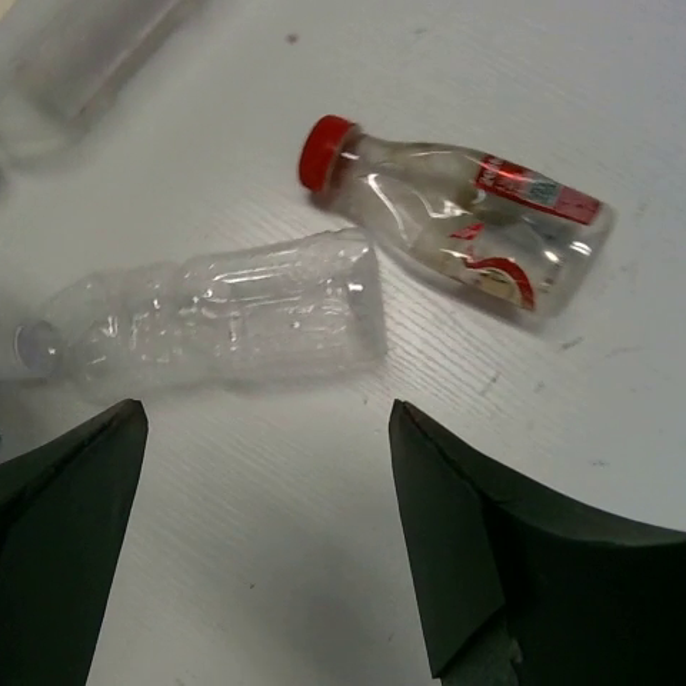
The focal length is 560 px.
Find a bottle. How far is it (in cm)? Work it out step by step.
Pixel: (463, 215)
Edge pixels: (301, 158), (586, 265)
Apparent size = √((586 - 301)² + (265 - 158)²) = 304 px
Real size ≈ 14.4 cm
Depth = focal length × real size / apparent size = 560 × 14.4 / 304 = 26.5 cm
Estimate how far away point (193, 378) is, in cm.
31.2
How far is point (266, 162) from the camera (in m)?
0.32
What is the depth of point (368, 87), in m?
0.32
